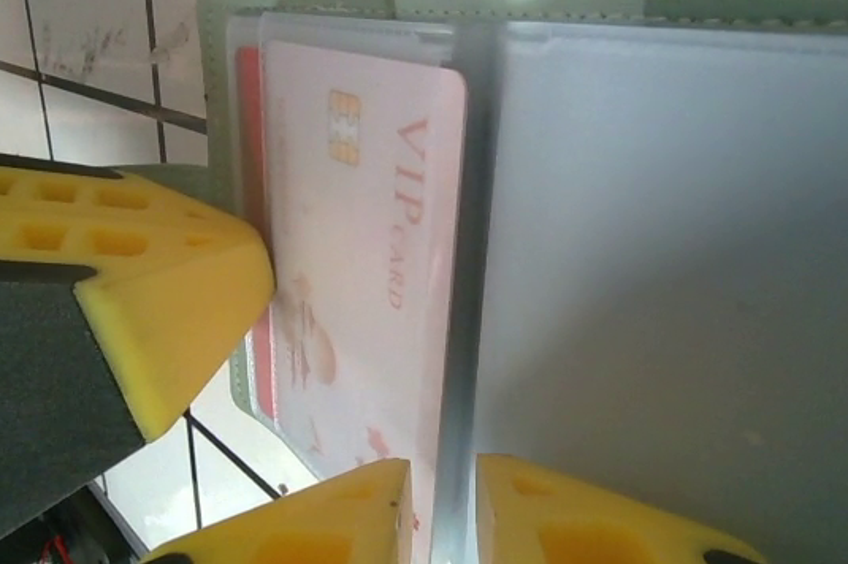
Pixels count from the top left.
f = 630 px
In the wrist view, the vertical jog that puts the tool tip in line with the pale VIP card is 4.6 centimeters up.
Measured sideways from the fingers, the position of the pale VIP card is 1.3 centimeters left.
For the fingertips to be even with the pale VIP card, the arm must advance 3.0 centimeters.
